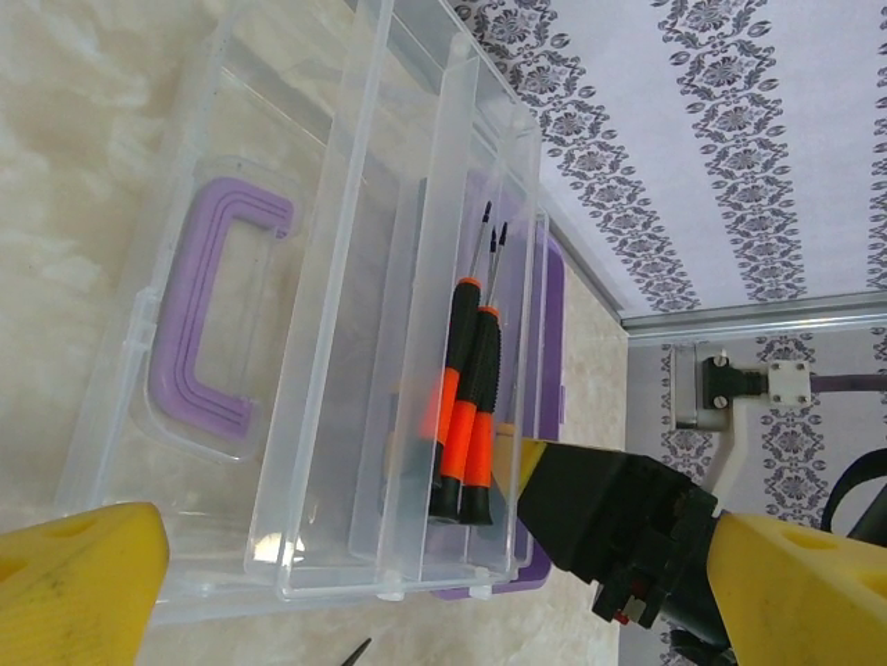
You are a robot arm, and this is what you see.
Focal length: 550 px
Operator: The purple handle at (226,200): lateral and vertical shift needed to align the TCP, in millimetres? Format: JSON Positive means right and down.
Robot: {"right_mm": -107, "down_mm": -14}
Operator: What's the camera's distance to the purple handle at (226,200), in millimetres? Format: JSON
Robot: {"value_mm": 274}
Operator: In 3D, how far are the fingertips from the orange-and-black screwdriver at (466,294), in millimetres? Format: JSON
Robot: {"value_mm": 160}
